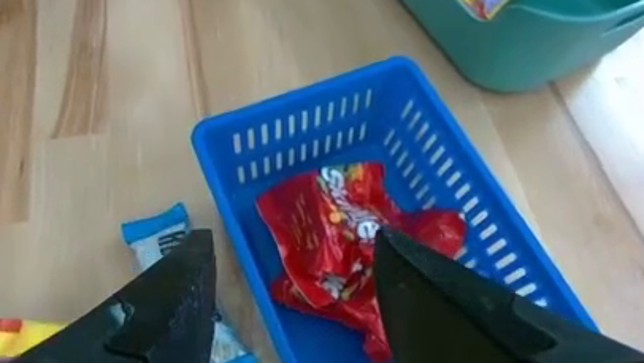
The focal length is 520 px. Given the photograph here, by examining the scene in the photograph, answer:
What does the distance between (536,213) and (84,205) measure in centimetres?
23.9

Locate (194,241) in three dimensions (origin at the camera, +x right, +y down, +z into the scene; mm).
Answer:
(-24, 11, 97)

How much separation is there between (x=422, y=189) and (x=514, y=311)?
0.644 feet

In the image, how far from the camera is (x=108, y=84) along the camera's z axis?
0.959ft

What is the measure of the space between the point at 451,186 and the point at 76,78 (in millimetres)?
219

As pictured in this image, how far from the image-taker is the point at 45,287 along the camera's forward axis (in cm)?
23.7

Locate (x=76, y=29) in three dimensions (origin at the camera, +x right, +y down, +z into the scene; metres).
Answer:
(-0.154, -0.096, 0.307)

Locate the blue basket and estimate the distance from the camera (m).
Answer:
(433, 154), 0.254 m

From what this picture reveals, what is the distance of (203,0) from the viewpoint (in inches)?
12.99

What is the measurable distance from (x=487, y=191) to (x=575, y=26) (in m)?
0.090

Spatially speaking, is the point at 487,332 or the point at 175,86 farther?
the point at 175,86

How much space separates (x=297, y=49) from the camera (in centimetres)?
32.1

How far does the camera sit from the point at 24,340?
20.5cm

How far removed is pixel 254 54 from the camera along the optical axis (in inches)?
12.40

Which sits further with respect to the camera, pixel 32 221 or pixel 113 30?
pixel 113 30

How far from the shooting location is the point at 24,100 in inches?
11.05

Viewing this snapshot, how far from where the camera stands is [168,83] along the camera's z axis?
298 millimetres

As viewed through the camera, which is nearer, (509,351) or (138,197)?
(509,351)
